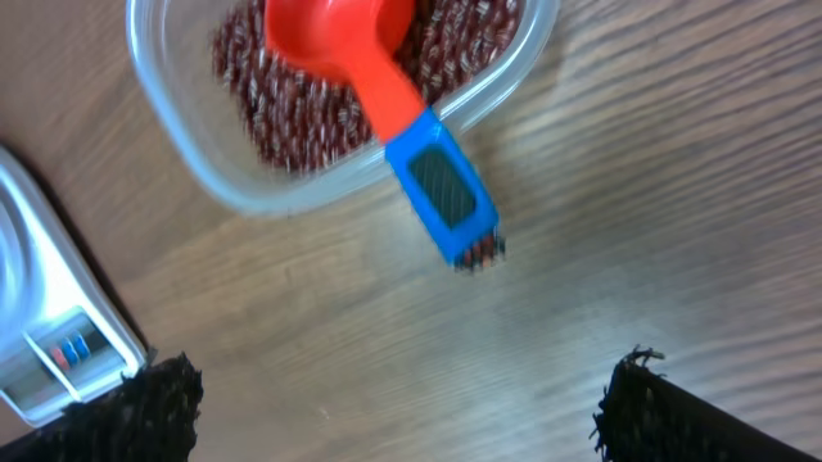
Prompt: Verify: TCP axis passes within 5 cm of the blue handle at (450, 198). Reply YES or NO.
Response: YES

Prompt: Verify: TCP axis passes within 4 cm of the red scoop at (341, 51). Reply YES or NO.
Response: NO

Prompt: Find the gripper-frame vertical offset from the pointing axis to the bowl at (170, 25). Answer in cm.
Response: Up 7.7 cm

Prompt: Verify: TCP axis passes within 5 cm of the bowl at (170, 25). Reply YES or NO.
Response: NO

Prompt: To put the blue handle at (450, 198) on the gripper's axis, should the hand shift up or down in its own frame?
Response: Up

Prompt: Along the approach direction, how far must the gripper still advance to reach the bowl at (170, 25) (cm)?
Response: Roughly 12.1 cm

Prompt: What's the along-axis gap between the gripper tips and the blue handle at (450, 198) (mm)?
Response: Roughly 51 mm

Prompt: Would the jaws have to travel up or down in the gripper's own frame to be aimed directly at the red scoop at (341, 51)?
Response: Up

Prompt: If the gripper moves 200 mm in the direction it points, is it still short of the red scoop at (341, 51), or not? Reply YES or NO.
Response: NO

